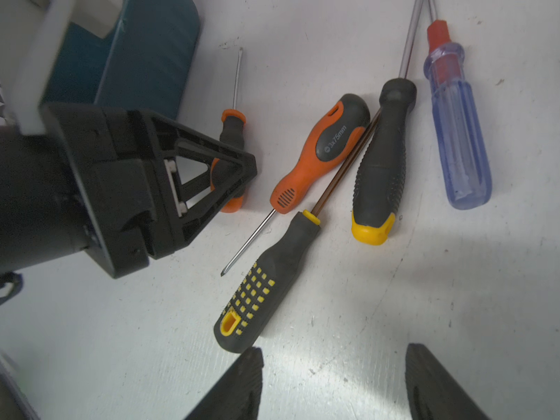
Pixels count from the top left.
**Question:** Depth estimate for the yellow-and-black screwdriver at (256, 291), please. I need it in millimetres.
**Answer:** 142

**Question:** Depth estimate for the surface at (393, 264), please. I need it in millimetres.
**Answer:** 122

**Question:** Depth estimate for the surface at (65, 295), please. I need it in millimetres.
**Answer:** 335

**Question:** Depth estimate for the surface at (70, 190), please. I need it in millimetres.
**Answer:** 117

**Question:** Depth estimate for the surface at (114, 69), please. I need it in millimetres.
**Answer:** 222

